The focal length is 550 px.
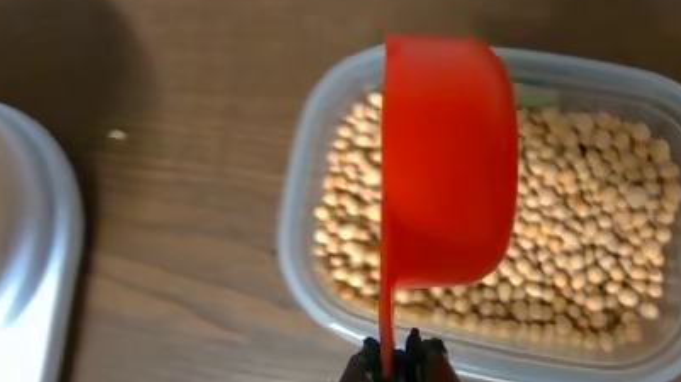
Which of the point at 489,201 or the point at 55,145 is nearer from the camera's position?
the point at 489,201

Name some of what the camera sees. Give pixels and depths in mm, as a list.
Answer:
- red scoop (449, 177): 101 mm

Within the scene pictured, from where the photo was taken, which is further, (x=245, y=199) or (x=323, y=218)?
(x=245, y=199)

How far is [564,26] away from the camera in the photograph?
0.269m

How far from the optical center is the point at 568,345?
0.672ft

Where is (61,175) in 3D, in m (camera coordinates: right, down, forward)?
(-0.148, -0.008, 0.305)

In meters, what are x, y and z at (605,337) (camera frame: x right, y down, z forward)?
(0.102, 0.056, 0.203)

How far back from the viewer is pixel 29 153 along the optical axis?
300 millimetres

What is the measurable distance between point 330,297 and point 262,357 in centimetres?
9.4

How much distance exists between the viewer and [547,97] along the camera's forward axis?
210mm

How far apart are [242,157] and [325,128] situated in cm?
9.3

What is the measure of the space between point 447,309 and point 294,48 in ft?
0.546

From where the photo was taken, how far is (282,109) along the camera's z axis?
0.300 meters

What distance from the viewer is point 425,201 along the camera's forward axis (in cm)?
10.1

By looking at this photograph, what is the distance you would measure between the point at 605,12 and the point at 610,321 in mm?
153

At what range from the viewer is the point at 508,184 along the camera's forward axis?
104 millimetres

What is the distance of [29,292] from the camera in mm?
291

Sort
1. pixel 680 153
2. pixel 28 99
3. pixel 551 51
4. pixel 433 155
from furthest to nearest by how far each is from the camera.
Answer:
pixel 28 99, pixel 551 51, pixel 680 153, pixel 433 155
